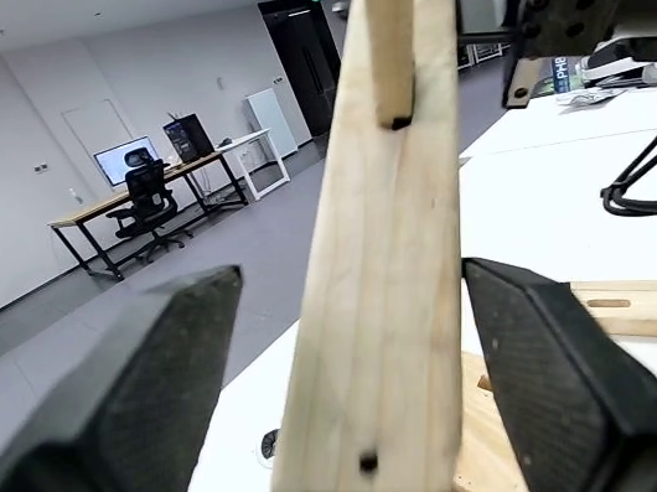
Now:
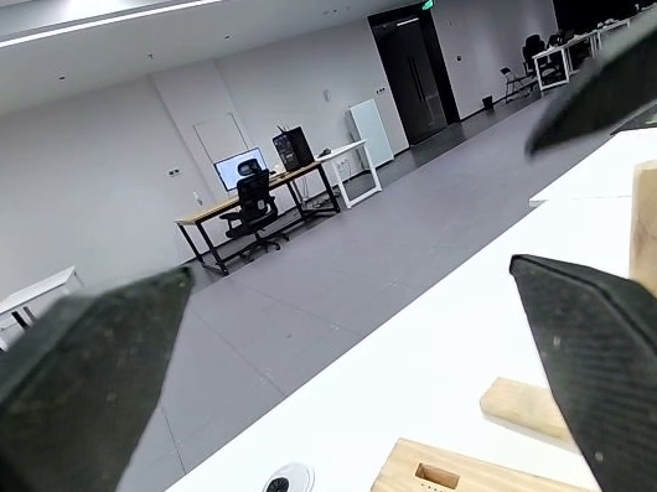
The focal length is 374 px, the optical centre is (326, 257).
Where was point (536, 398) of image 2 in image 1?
hidden
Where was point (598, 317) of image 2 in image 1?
on the gripper
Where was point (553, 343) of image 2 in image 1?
on the gripper
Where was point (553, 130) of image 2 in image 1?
moved
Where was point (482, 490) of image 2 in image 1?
hidden
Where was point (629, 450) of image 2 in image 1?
on the gripper
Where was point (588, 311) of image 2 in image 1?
on the gripper
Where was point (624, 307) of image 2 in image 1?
on the gripper
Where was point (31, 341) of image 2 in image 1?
on the gripper
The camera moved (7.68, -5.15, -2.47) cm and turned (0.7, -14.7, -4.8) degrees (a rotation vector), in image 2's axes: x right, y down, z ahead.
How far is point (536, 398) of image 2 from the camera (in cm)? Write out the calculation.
Match in image 1: hidden, so can't triangulate
Depth by eye ≈ 33.6 cm
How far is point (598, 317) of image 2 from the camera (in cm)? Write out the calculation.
Match in image 1: it moves with the camera, so can't triangulate
Depth by eye ≈ 6.4 cm
